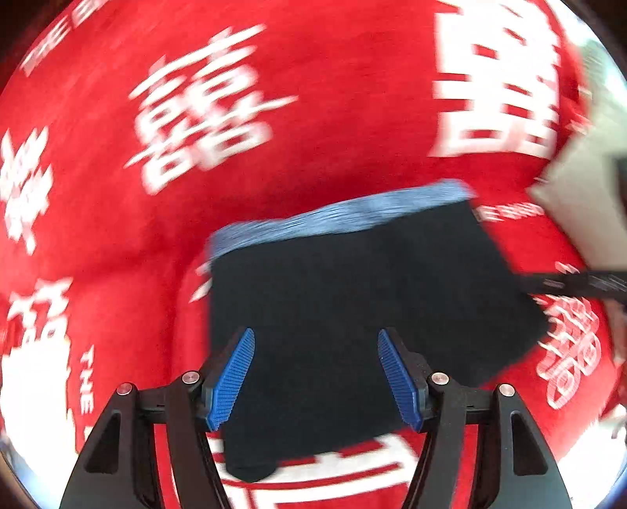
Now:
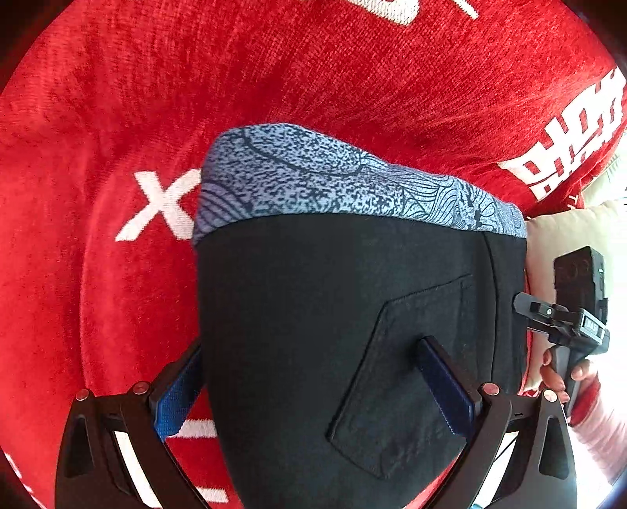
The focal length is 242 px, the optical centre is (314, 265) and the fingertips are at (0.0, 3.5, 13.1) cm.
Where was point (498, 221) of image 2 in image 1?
[403, 205]
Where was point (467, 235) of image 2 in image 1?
[363, 234]
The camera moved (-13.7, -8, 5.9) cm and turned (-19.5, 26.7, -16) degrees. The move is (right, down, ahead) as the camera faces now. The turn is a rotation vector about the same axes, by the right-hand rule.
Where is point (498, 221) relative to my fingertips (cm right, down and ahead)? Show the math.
Same point in image 1: (403, 205)
Lens distortion: too large to triangulate
Estimated depth ~ 14.8 cm
Right of the camera ~ 14.5 cm
Down from the camera ~ -3.5 cm
From the fingertips = (right, down, depth) - fingertips = (14.5, -3.5, 14.8) - (0.0, 3.5, 13.1) = (14.5, -7.0, 1.7) cm
Between the fingers? no
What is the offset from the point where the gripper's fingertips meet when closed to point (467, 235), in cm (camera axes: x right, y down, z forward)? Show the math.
Same point in image 1: (363, 234)
Lens distortion: too large to triangulate
Estimated depth ~ 13.2 cm
Right of the camera ~ 9.8 cm
Down from the camera ~ -1.9 cm
From the fingertips = (right, down, depth) - fingertips = (9.8, -1.9, 13.2) - (0.0, 3.5, 13.1) = (9.8, -5.4, 0.1) cm
Between the fingers? no
